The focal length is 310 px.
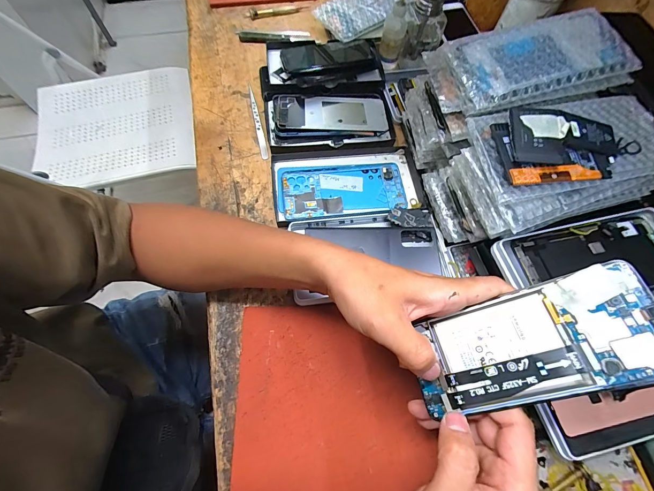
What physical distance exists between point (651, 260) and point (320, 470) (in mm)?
371

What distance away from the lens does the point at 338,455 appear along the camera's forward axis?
286 mm

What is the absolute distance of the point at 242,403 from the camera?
29.7 centimetres

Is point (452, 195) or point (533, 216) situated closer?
point (533, 216)

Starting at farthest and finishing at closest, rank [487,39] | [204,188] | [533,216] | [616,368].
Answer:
[204,188] → [487,39] → [533,216] → [616,368]

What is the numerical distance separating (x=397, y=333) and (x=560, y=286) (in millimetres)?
116

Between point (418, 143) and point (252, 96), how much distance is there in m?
0.254

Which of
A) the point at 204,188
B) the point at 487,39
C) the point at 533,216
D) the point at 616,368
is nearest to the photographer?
the point at 616,368

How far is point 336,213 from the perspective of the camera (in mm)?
389

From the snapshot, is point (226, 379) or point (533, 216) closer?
point (533, 216)

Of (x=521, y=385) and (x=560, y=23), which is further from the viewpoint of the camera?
(x=560, y=23)

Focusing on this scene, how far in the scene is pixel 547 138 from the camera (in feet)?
0.853

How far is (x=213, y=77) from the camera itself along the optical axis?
47.0cm

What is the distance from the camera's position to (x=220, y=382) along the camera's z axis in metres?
0.309

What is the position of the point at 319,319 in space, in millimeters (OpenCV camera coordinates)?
(-8, 81, 336)

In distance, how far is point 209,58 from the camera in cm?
48.5

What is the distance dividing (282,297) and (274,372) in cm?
7.9

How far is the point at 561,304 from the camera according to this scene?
0.205 metres

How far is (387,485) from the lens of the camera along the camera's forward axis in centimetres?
27.6

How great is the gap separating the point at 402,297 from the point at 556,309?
0.334 ft

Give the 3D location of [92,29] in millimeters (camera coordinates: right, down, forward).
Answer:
(-965, -891, 1278)

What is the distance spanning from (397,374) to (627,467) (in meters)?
0.230

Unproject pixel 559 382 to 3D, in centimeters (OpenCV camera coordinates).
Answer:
(14.9, 8.8, 19.5)
